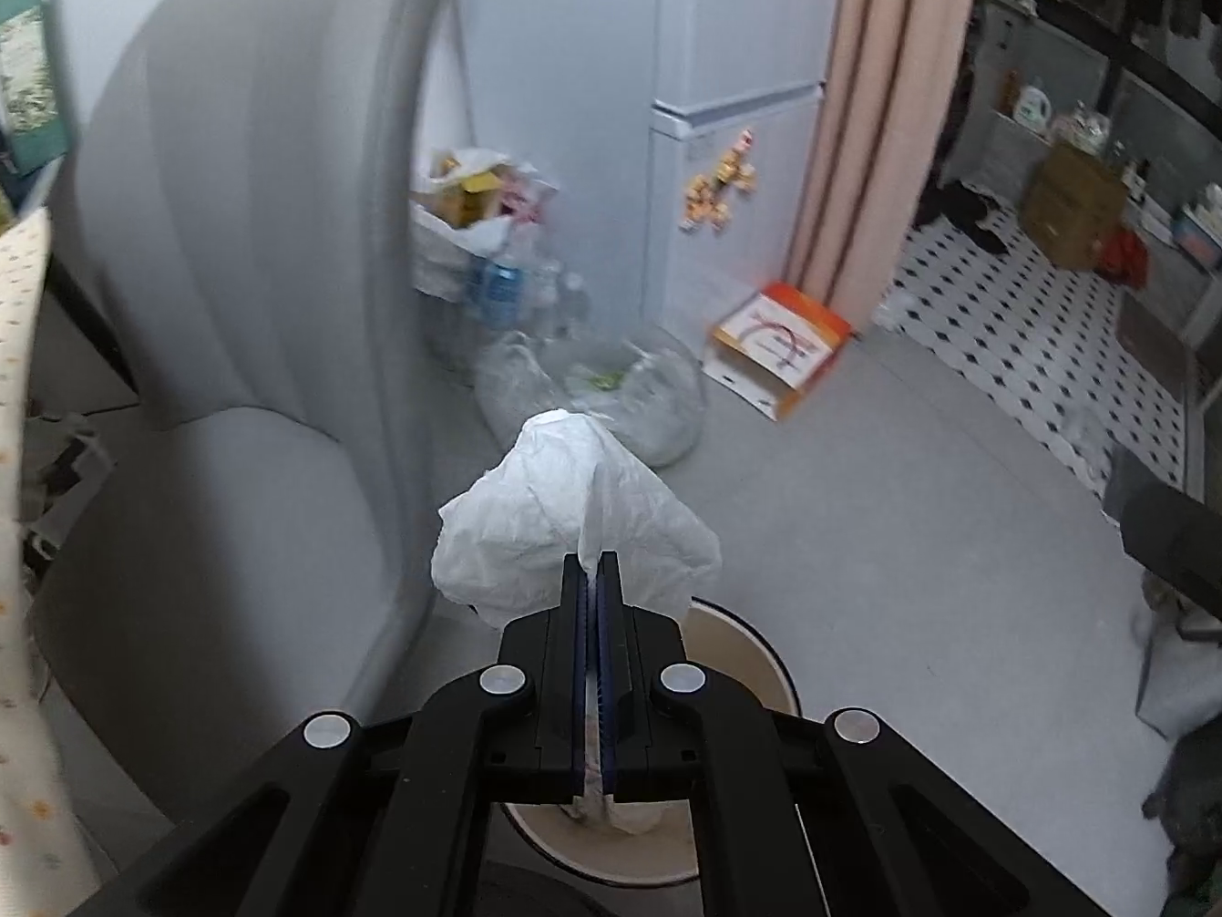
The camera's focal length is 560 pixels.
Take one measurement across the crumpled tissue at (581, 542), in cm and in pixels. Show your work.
True size ~ 5.5 cm
Edge pixels: (498, 628), (652, 470)
Size in pixels = sqrt((652 - 498)**2 + (628 - 470)**2) = 221 px
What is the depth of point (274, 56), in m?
0.29
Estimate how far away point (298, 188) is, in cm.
32.8
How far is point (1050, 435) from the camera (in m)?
1.05
